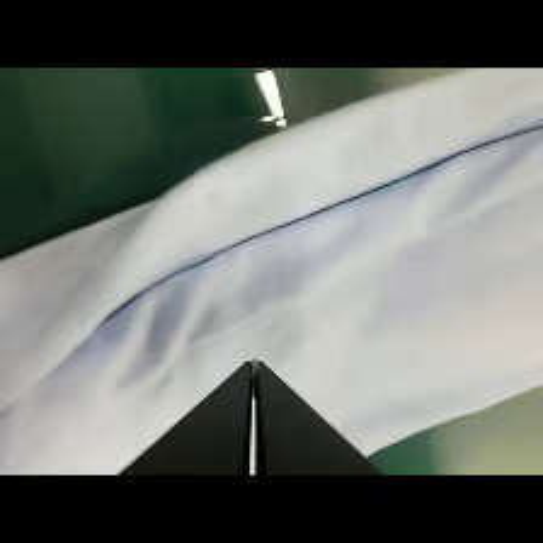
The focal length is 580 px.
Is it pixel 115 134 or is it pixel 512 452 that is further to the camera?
pixel 512 452

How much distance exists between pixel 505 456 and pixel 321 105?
11.55 inches

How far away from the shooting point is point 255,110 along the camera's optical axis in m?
0.259

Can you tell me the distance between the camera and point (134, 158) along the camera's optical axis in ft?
0.753

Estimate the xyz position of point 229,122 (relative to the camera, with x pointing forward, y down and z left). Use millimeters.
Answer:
(252, -69, 10)

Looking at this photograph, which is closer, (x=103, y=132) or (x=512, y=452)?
(x=103, y=132)

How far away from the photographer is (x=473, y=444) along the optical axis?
39.4 centimetres

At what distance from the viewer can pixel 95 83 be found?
0.218m

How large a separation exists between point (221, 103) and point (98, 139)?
0.191ft

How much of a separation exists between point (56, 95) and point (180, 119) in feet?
0.165

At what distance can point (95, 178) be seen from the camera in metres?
0.222

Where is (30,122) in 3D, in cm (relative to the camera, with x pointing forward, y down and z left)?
(20.6, -5.6, 7.9)

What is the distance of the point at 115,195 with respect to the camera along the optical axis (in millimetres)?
227

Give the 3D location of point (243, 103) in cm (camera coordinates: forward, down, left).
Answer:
(25.5, -7.8, 0.4)

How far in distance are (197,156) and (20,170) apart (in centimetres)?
7.2

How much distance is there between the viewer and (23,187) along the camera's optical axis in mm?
207

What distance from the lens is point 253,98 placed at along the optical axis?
0.846 feet

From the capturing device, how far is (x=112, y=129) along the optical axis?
0.223 metres

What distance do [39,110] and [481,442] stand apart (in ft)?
1.136
